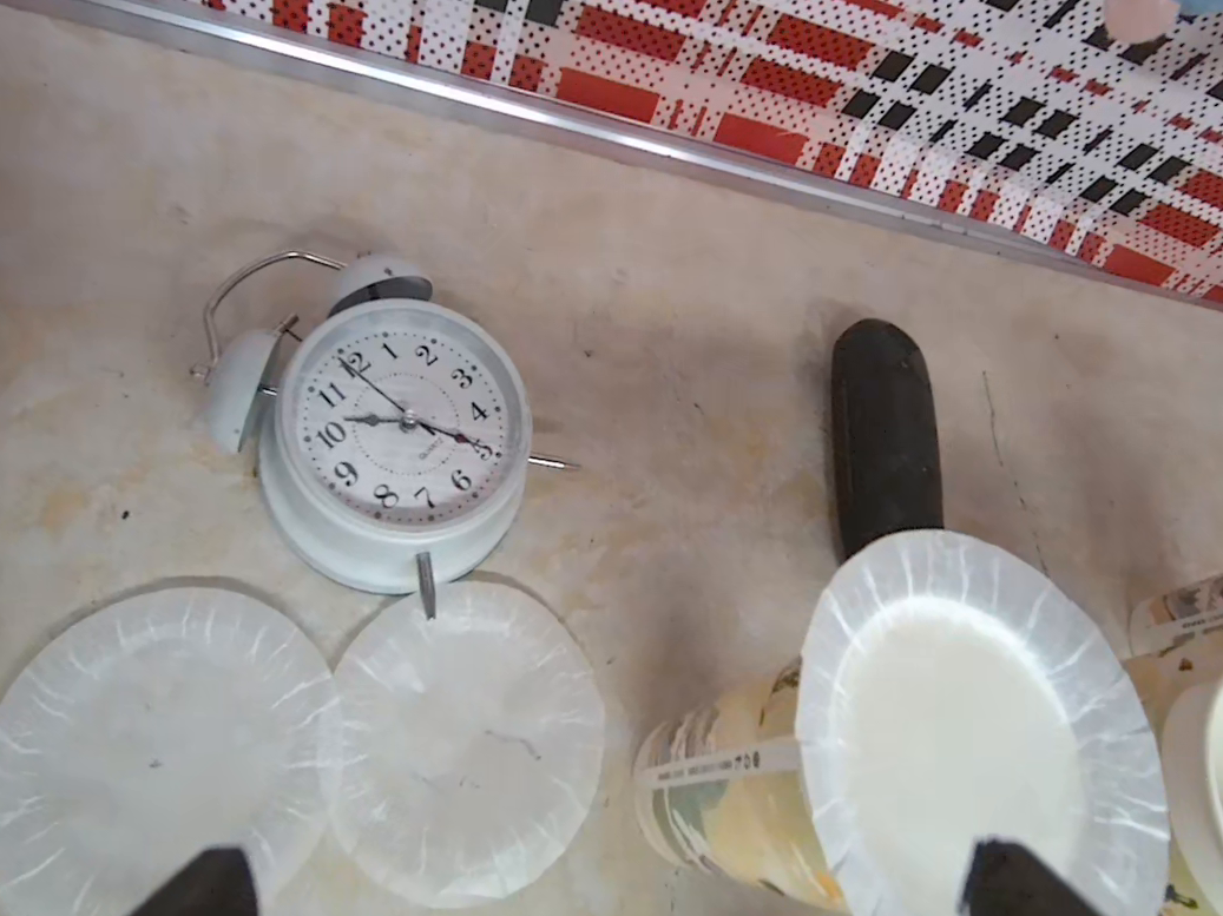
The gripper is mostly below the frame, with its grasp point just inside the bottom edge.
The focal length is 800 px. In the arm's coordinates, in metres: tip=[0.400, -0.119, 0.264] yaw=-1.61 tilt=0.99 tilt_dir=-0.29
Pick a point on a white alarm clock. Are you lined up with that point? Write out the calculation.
White alarm clock: at (400, 434)
Spot straight below the gripper: (381, 878)
Gap right in the picture ≈ -0.016 m (measured in the arm's xy plane; from this camera angle, the point appears right of the landing spot)
Gap up in the picture ≈ 0.153 m
Picture right, in the arm's axes = (cos(yaw), sin(yaw)) = (cos(-1.61), sin(-1.61)) = (-0.039, -0.999)
Picture up, in the arm's axes = (-sin(yaw), cos(yaw)) = (0.999, -0.039)
Move = gap right · picture right + gap up · picture up = -0.016 · (-0.039, -0.999) + 0.153 · (0.999, -0.039) = (0.153, 0.010) m
Target = tip + move = (0.400, -0.119) + (0.153, 0.010) = (0.553, -0.109) m
Distance to move = √(0.153² + 0.010²) = 0.153 m
Lined up (within 0.02 m)? 0.153 ≥ 0.02, so no
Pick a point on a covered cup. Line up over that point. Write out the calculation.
Covered cup: at (724, 803)
Spot straight below the gripper: (381, 878)
Gap right in the picture ≈ 0.097 m
Gap up in the picture ≈ 0.020 m
Picture right, in the arm's axes = (cos(yaw), sin(yaw)) = (cos(-1.61), sin(-1.61)) = (-0.039, -0.999)
Picture up, in the arm's axes = (-sin(yaw), cos(yaw)) = (0.999, -0.039)
Move = gap right · picture right + gap up · picture up = 0.097 · (-0.039, -0.999) + 0.020 · (0.999, -0.039) = (0.016, -0.098) m
Target = tip + move = (0.400, -0.119) + (0.016, -0.098) = (0.416, -0.217) m
Distance to move = √(0.016² + (-0.098)²) = 0.099 m
Lined up before moving (within 0.02 m)? 0.099 ≥ 0.02, so no
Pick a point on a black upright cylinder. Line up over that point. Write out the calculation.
Black upright cylinder: at (886, 423)
Spot straight below the gripper: (381, 878)
Gap right in the picture ≈ 0.244 m
Gap up in the picture ≈ 0.209 m
Picture right, in the arm's axes = (cos(yaw), sin(yaw)) = (cos(-1.61), sin(-1.61)) = (-0.039, -0.999)
Picture up, in the arm's axes = (-sin(yaw), cos(yaw)) = (0.999, -0.039)
Move = gap right · picture right + gap up · picture up = 0.244 · (-0.039, -0.999) + 0.209 · (0.999, -0.039) = (0.199, -0.252) m
Target = tip + move = (0.400, -0.119) + (0.199, -0.252) = (0.599, -0.371) m
Distance to move = √(0.199² + (-0.252)²) = 0.321 m
Lined up before moving (within 0.02 m)? 0.321 ≥ 0.02, so no
